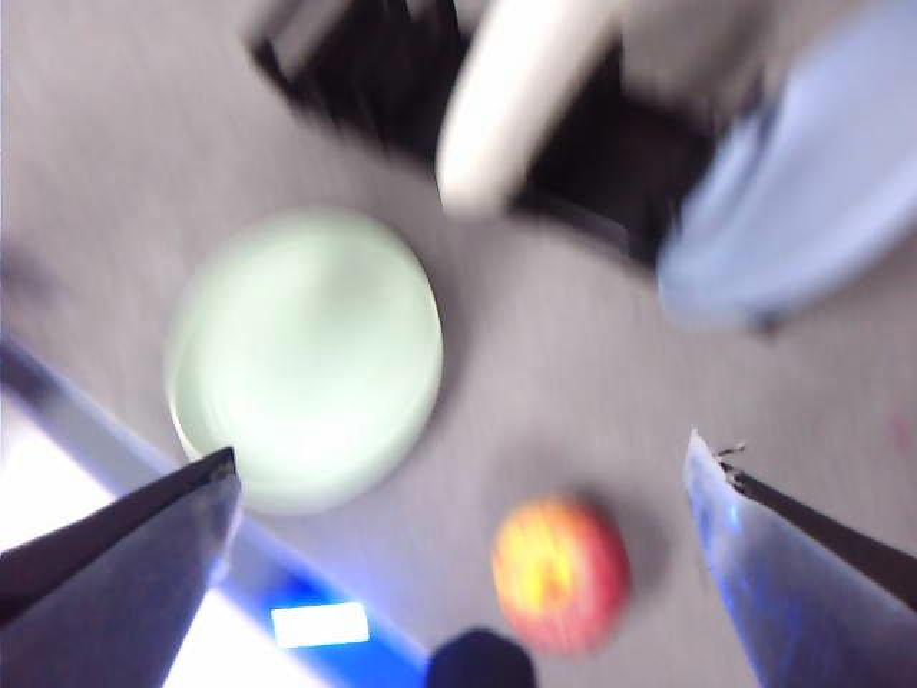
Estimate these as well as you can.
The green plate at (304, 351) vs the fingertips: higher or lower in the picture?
higher
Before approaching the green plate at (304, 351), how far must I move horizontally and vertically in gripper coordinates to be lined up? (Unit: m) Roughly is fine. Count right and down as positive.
(-0.12, 0.10)
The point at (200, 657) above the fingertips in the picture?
no
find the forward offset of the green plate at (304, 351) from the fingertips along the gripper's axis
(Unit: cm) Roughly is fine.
31
